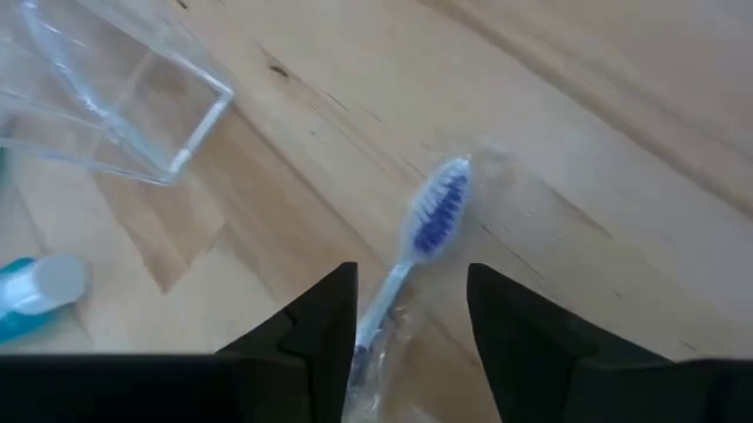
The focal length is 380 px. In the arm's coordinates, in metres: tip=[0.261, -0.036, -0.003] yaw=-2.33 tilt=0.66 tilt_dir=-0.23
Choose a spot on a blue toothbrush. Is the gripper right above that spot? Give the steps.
Blue toothbrush: at (433, 219)
Going straight down, the gripper lands at: (424, 279)
Error right in the picture ≈ 0.005 m
Error up in the picture ≈ 0.018 m
Picture right, in the arm's axes = (cos(yaw), sin(yaw)) = (cos(-2.33), sin(-2.33)) = (-0.688, -0.725)
Picture up, in the arm's axes = (-sin(yaw), cos(yaw)) = (0.725, -0.688)
Move = error right × picture right + error up × picture up = 0.005 × (-0.688, -0.725) + 0.018 × (0.725, -0.688) = (0.010, -0.016) m
Target = tip + move = (0.261, -0.036) + (0.010, -0.016) = (0.271, -0.052) m
Distance to move = √(0.010² + (-0.016)²) = 0.019 m
Lined up (within 0.02 m)? 0.019 < 0.02, so yes
